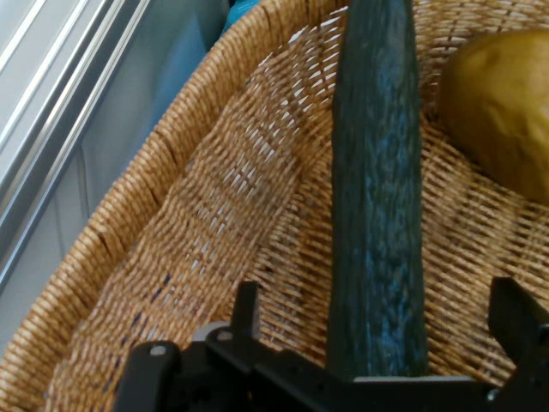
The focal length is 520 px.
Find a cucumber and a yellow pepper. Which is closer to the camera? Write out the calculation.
Cucumber: at (377, 197), depth ≈ 19.5 cm
Yellow pepper: at (506, 103), depth ≈ 21.7 cm
Compare the depths: 19.5 < 21.7
Answer: cucumber
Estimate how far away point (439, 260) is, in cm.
24.4
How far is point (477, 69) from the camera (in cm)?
22.7
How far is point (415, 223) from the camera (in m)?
0.197
